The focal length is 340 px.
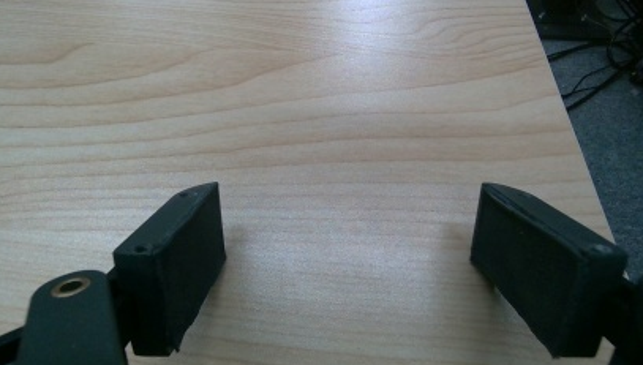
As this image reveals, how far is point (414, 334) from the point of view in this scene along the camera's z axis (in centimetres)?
9.2

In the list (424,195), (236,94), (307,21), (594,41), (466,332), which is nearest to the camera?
(466,332)

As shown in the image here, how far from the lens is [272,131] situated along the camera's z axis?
0.125 m

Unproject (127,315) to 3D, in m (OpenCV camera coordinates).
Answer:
(-0.036, 0.025, 0.063)

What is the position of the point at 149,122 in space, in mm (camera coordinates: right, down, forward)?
(-64, -22, 128)

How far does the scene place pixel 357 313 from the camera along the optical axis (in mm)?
95

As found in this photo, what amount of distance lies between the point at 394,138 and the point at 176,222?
0.081m

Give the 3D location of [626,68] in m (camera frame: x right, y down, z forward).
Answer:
(0.939, -0.351, 1.057)

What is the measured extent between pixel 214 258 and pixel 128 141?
0.068 meters

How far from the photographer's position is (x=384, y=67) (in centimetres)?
14.1

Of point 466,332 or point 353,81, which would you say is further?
point 353,81

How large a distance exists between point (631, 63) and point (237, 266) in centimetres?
143.5

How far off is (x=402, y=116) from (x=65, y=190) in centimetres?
12.0

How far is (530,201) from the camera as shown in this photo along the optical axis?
0.254 feet

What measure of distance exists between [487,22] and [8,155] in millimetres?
199

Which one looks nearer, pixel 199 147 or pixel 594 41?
pixel 199 147

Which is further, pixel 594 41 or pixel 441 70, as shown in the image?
pixel 594 41

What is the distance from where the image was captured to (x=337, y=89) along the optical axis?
135 mm

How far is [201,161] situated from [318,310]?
64 mm

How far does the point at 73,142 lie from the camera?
0.404 ft

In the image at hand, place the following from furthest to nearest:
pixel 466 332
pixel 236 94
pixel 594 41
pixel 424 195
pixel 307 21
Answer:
pixel 594 41, pixel 307 21, pixel 236 94, pixel 424 195, pixel 466 332

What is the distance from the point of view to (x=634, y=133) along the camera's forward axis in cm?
93.9

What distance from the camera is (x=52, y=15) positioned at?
15.8 centimetres
